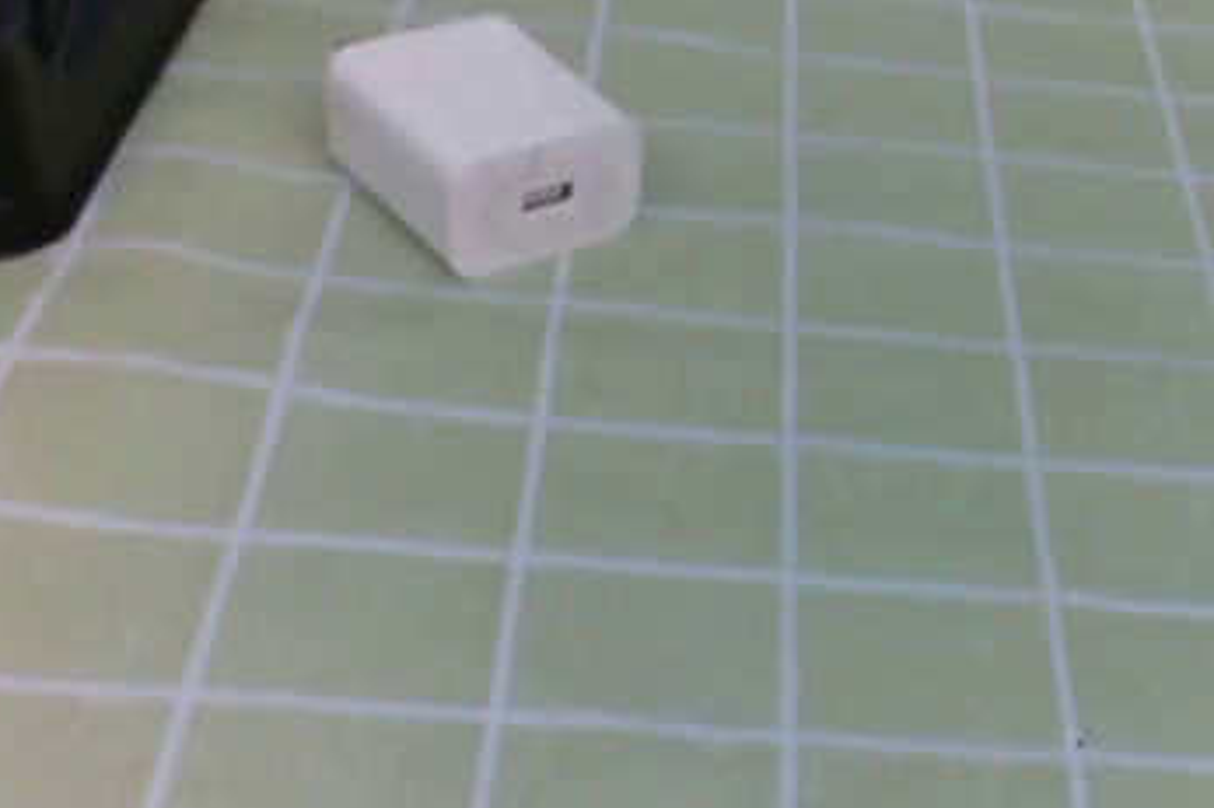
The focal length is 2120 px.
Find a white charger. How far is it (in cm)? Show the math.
Location: (474, 134)
Edge pixels: (371, 39), (594, 241)
Size in the image = √((594 − 371)² + (241 − 39)²) = 301 px
Physical size ≈ 6.6 cm
Distance from the camera = focal length × physical size ÷ size in the image = 2120 × 6.6 ÷ 301 = 46.5 cm
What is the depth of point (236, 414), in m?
0.410
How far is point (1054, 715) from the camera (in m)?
0.383
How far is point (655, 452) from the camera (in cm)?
42.2
